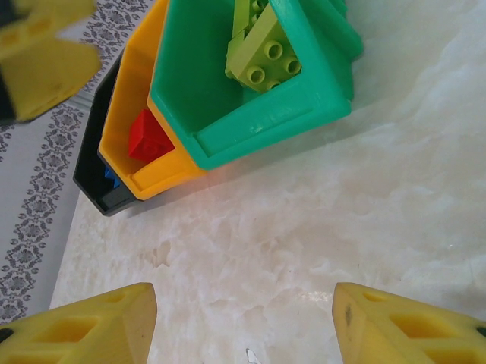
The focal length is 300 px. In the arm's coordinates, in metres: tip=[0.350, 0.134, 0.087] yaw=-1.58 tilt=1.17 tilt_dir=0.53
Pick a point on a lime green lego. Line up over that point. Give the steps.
Lime green lego: at (262, 62)
Where the gripper would land: (370, 308)
Offset right in the image ≈ -0.009 m
Offset up in the image ≈ 0.128 m
Image right, in the arm's axes = (cos(yaw), sin(yaw)) = (cos(-1.58), sin(-1.58)) = (-0.009, -1.000)
Image up, in the arm's axes = (-sin(yaw), cos(yaw)) = (1.000, -0.009)
Move = offset right × image right + offset up × image up = -0.009 × (-0.009, -1.000) + 0.128 × (1.000, -0.009) = (0.128, 0.008) m
Target = tip + move = (0.350, 0.134) + (0.128, 0.008) = (0.478, 0.142) m
Length of the move = √(0.128² + 0.008²) = 0.128 m
Lined up already (within 0.02 m)? 0.128 ≥ 0.02, so no
